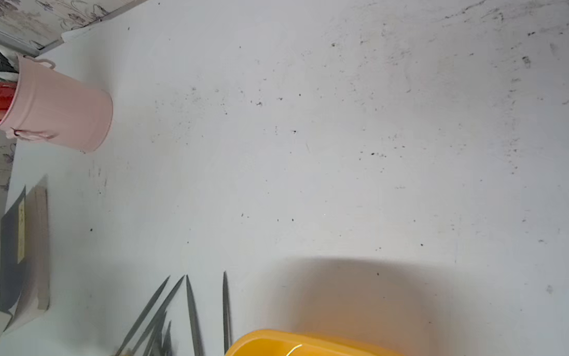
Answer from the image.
Length of the straight line joining the surface at (194, 240) and the surface at (561, 43)? (in millimeters)
368 mm
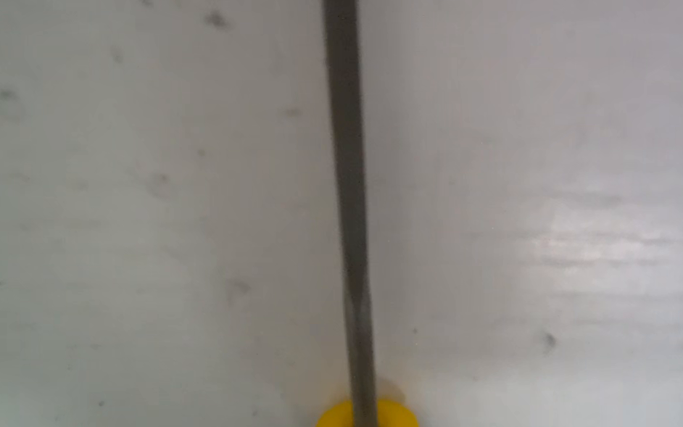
Length of the straight line joining the surface at (565, 353) and the surface at (301, 368)? (in millimeters)
42 mm
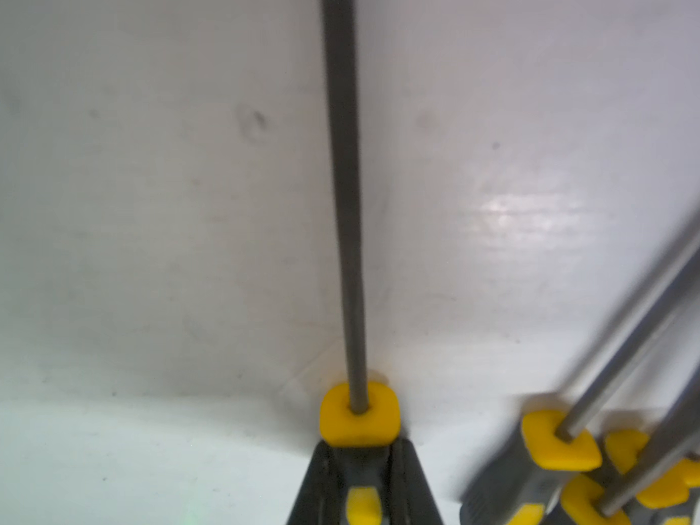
Length of the straight line joining the surface at (508, 212) and the surface at (400, 315)? (in millimeters)
26 mm
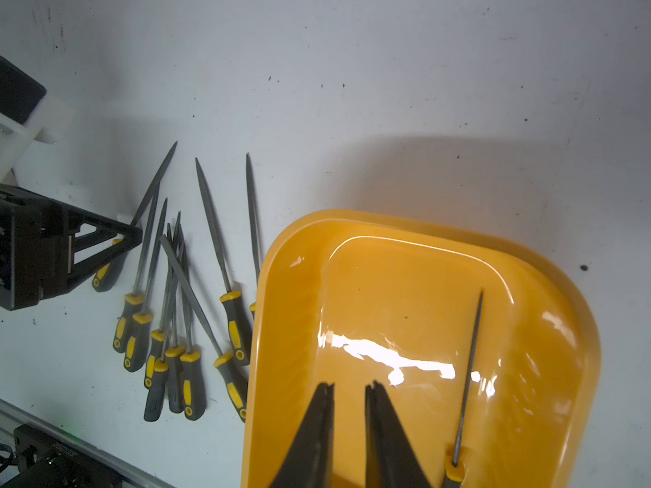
Length of the straight line joining the surface at (182, 78) and the surface at (207, 57)? (in millimeters)
30 mm
